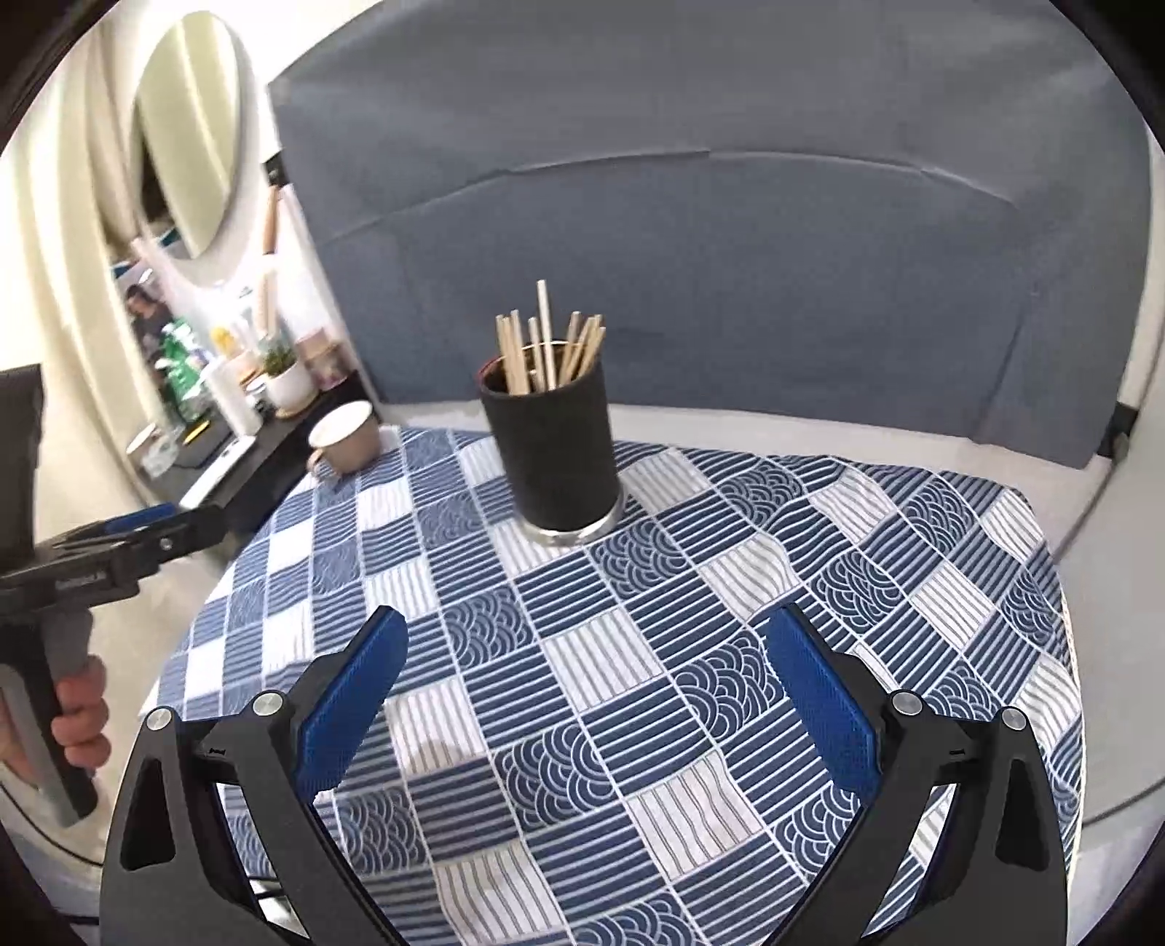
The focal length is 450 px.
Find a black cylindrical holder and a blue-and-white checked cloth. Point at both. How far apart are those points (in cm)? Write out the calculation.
Black cylindrical holder: at (558, 455), depth ≈ 36.7 cm
Blue-and-white checked cloth: at (656, 619), depth ≈ 35.4 cm
Difference in the image plane ≈ 15.7 cm
Depth difference = 36.7 - 35.4 = 1.3 cm
Distance = sqrt(difference in the image plane^2 + depth difference^2) = sqrt(15.7^2 + 1.3^2) = 15.8 cm
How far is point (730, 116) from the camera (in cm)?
29.1
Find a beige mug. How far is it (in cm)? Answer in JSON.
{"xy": [346, 437], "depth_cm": 53.5}
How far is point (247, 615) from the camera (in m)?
0.414
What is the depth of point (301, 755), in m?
0.058
